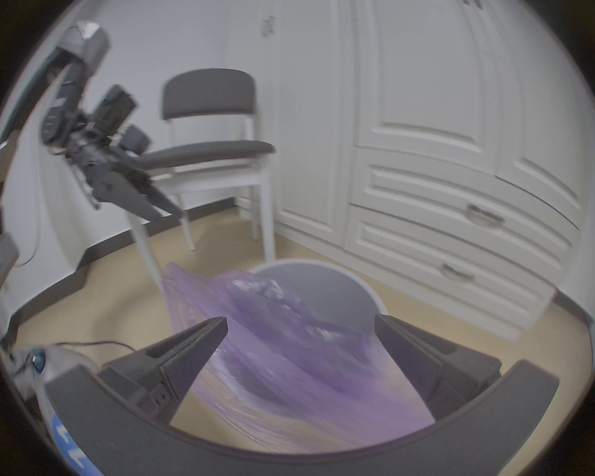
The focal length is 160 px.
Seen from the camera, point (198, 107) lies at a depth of 43.4 cm.
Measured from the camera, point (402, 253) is 46.1 cm away.
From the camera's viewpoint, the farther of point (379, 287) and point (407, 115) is point (379, 287).
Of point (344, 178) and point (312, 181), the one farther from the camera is point (312, 181).
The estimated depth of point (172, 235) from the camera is 84.8 cm.
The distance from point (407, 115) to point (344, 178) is 26.9 cm.
